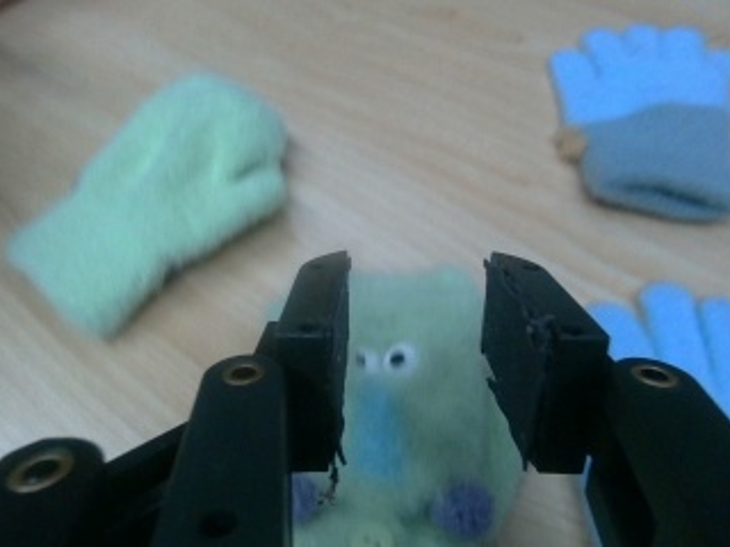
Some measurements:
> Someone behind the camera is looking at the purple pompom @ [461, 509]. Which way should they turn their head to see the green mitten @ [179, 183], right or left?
left
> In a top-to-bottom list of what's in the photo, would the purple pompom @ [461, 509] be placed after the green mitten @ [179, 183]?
yes
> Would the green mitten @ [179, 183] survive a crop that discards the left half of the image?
no
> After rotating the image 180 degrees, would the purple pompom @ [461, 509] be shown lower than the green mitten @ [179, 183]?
no
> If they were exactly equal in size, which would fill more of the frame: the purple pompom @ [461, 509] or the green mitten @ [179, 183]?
the purple pompom
